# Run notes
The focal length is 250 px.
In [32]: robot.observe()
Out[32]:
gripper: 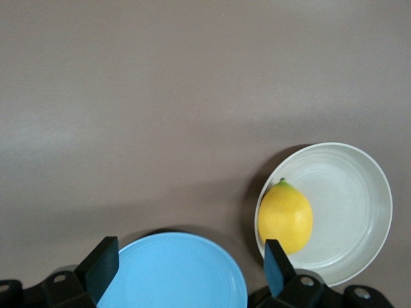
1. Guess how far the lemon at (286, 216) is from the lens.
0.280 m
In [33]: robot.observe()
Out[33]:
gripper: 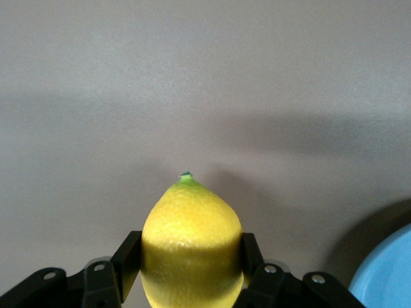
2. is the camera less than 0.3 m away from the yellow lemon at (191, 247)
yes
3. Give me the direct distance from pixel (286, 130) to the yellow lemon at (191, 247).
0.120 m
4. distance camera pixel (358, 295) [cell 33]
0.202 m
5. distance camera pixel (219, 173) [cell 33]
0.213 m
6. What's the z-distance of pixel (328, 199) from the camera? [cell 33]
0.208 m
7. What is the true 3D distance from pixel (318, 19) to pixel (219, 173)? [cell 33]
0.140 m
